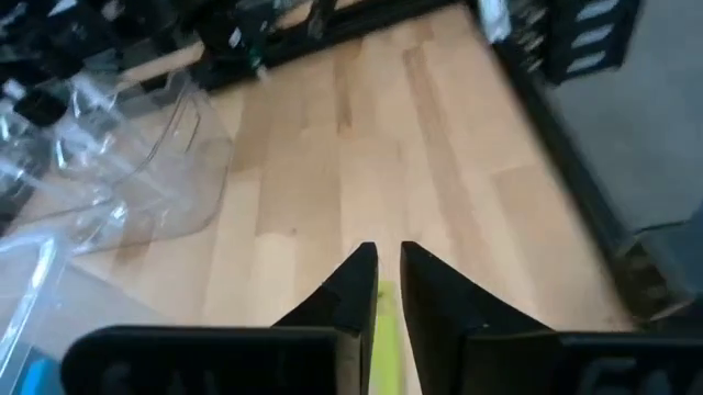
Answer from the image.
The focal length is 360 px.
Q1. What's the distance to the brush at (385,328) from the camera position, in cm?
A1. approx. 26.9cm

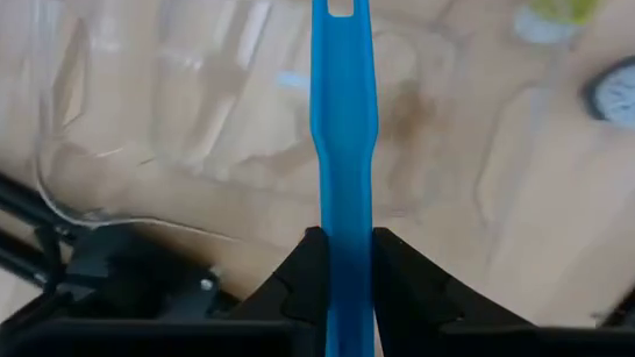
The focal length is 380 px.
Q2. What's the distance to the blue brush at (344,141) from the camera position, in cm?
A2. approx. 9.6cm

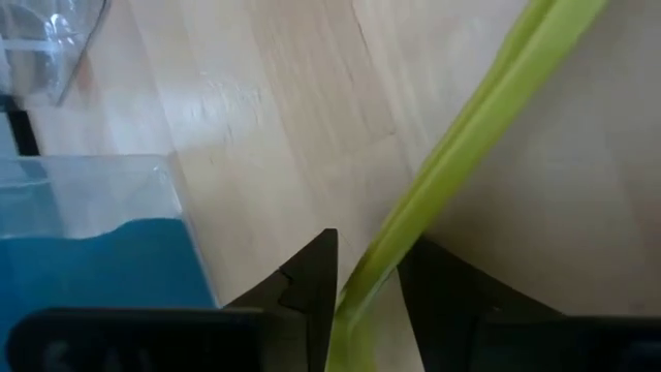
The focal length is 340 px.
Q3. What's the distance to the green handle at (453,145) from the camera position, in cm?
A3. approx. 8.3cm

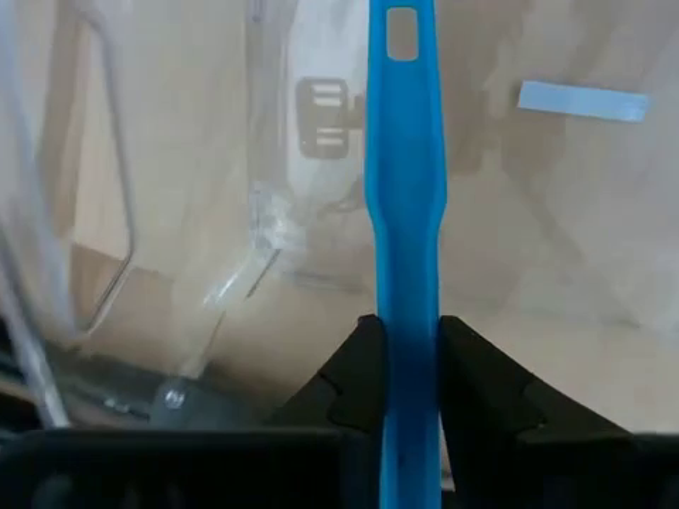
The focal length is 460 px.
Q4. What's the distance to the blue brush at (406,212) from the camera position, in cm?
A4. approx. 9.9cm

